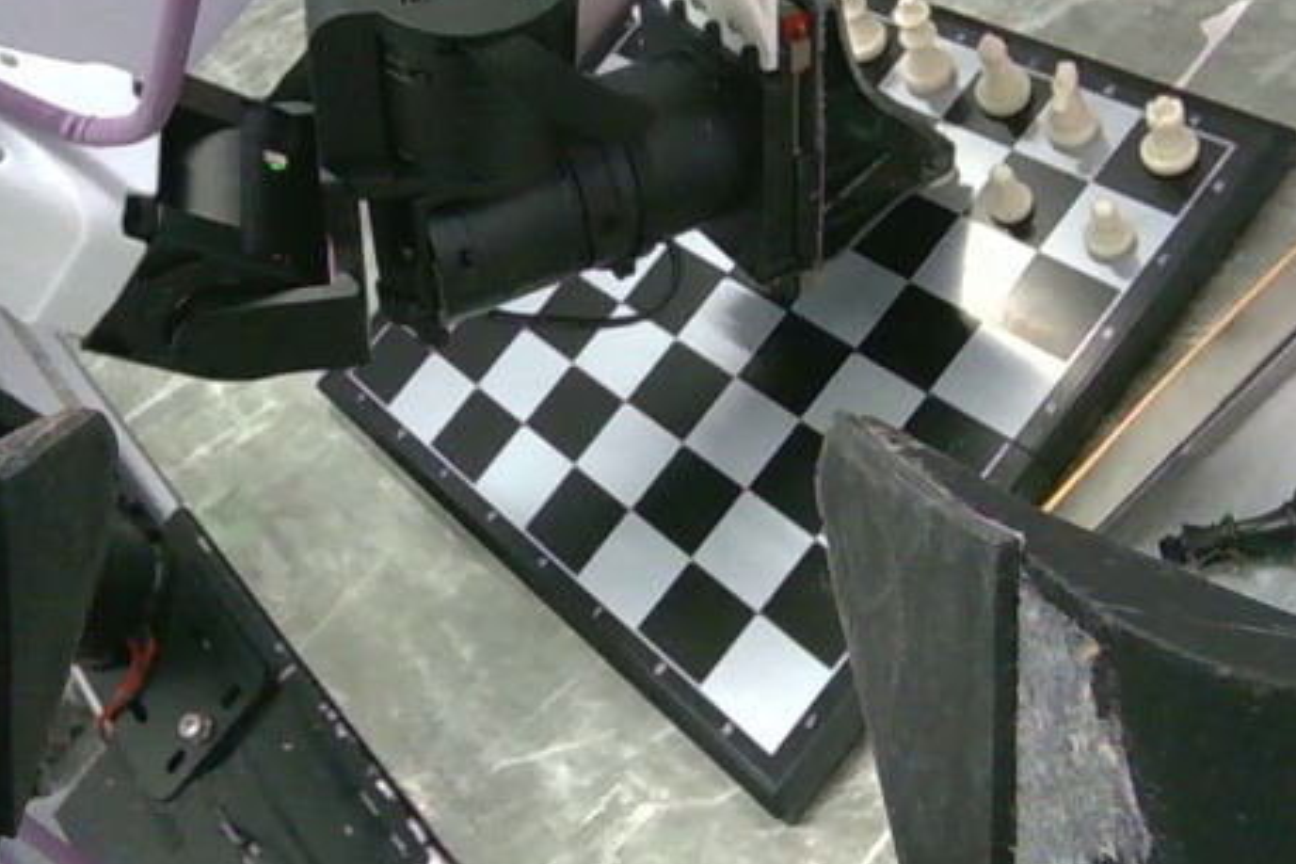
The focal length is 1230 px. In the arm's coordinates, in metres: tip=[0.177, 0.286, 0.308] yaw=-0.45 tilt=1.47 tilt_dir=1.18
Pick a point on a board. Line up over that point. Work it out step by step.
Board: pixel (616, 441)
Going straight down, the gripper lands at: (949, 838)
Error right in the image ≈ -0.095 m
Error up in the image ≈ 0.145 m
Image right, in the arm's axes = (cos(yaw), sin(yaw)) = (cos(-0.45), sin(-0.45)) = (0.900, -0.435)
Image up, in the arm's axes = (-sin(yaw), cos(yaw)) = (0.435, 0.900)
Move = error right × image right + error up × image up = -0.095 × (0.900, -0.435) + 0.145 × (0.435, 0.900) = (-0.022, 0.172) m
Goal = tip + move = (0.177, 0.286) + (-0.022, 0.172) = (0.155, 0.458) m
Length of the move = √((-0.022)² + 0.172²) = 0.173 m
Lined up to begin with (within 0.02 m)? 0.173 ≥ 0.02, so no
